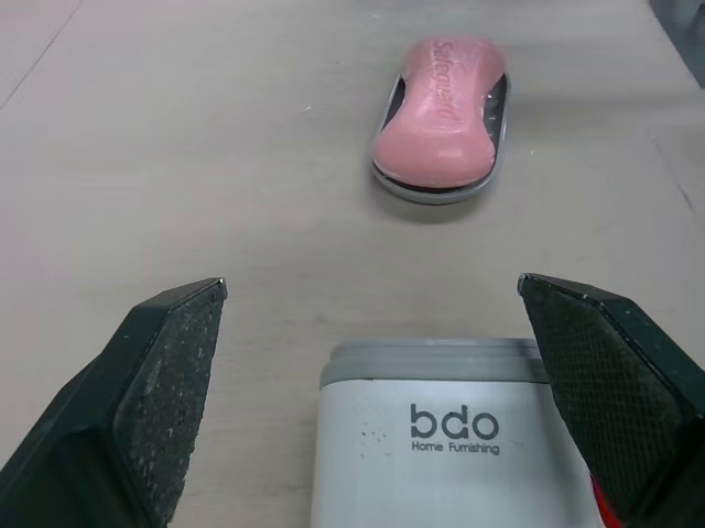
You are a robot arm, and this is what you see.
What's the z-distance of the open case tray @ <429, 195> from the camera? about 0.178 m
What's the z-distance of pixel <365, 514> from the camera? about 0.089 m
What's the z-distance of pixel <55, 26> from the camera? about 0.308 m
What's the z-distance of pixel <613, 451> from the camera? about 0.071 m
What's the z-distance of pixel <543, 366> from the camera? about 0.100 m
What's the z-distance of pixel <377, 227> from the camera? about 0.180 m
